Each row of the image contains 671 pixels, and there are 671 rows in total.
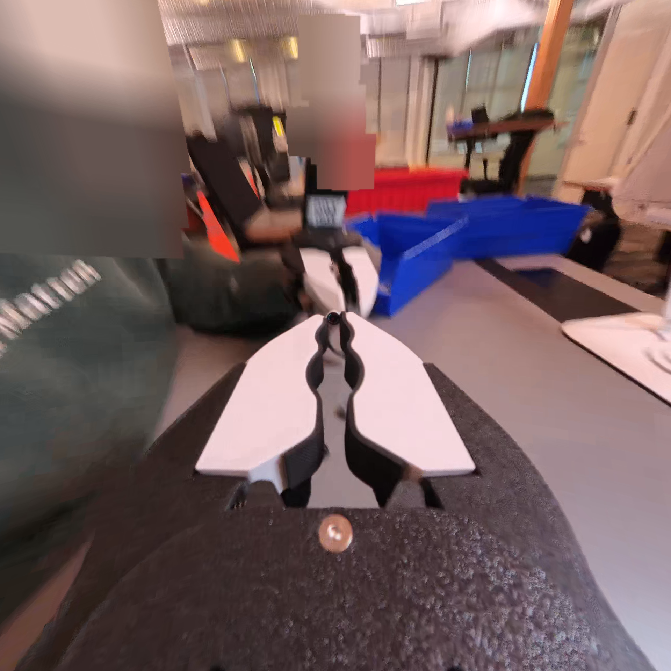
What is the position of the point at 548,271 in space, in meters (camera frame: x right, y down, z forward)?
(0.437, -0.132, 0.577)

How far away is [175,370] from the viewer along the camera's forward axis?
36.4 cm

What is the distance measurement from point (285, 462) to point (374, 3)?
6.472 meters

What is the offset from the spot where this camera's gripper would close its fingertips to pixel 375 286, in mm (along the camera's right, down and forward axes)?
(34, -32, 90)

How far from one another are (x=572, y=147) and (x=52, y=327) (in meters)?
6.425

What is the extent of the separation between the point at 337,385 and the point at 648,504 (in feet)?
0.869

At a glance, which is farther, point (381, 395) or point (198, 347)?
point (198, 347)

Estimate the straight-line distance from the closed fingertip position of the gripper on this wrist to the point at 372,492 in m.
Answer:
0.156

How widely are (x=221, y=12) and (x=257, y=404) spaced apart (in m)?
6.465

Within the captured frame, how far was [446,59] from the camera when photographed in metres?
3.734

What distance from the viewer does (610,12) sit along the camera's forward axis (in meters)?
3.701

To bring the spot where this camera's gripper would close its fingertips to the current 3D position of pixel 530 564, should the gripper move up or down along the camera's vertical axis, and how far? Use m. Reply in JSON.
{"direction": "down", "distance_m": 0.045}

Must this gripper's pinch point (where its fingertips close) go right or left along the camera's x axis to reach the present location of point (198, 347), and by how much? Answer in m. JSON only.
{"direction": "left", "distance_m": 0.197}

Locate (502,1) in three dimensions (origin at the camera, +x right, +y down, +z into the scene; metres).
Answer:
(2.308, -4.633, 3.902)

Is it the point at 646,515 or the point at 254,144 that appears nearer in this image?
the point at 646,515

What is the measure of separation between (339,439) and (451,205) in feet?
2.446

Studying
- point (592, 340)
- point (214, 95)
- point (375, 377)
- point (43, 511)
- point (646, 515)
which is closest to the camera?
point (375, 377)

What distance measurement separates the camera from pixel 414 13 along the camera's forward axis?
442.1 cm

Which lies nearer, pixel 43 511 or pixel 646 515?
pixel 43 511

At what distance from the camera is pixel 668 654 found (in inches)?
5.79

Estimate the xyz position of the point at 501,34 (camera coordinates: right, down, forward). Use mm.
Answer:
(2813, -5102, 4765)

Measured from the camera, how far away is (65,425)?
7.94 inches

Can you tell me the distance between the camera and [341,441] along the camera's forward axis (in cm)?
26.3

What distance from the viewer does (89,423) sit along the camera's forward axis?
21.9 centimetres

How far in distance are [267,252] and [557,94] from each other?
622.5 cm

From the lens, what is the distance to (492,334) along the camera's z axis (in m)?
0.398

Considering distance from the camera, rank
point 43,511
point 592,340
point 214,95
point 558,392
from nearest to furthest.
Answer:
point 43,511 → point 558,392 → point 592,340 → point 214,95
